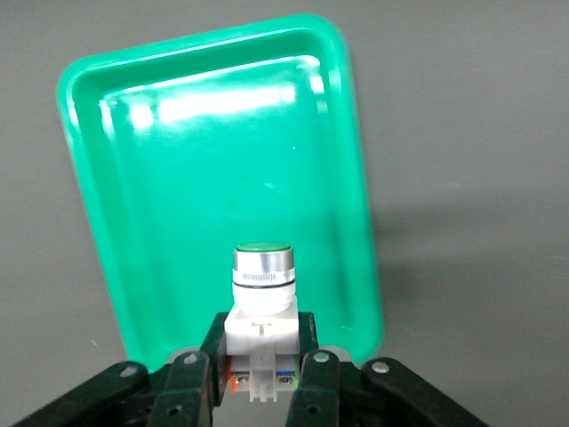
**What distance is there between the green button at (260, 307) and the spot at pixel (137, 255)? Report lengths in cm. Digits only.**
26.8

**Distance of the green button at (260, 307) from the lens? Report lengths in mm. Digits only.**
148

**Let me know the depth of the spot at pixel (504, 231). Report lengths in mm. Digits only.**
345

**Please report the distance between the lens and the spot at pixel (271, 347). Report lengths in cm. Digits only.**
14.2

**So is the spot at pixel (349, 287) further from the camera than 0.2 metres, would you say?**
yes

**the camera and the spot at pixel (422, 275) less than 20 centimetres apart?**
no

